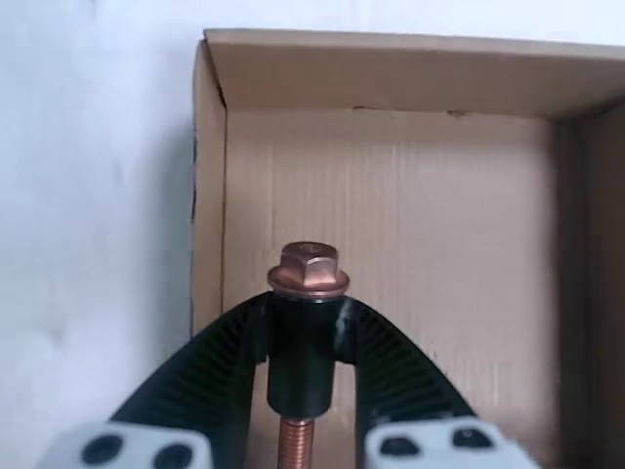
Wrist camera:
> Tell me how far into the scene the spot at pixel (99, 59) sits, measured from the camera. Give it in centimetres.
Its depth is about 17.0 centimetres.
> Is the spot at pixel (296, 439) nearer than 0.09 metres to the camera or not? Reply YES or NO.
NO
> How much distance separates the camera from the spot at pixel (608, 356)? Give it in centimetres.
I'd estimate 16.6 centimetres.
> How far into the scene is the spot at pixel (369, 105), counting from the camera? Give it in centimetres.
Maybe 17.0 centimetres.
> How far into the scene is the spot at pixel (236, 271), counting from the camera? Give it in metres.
Close to 0.170 metres.
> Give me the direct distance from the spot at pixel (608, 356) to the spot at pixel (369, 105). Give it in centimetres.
Best guess: 13.0 centimetres.
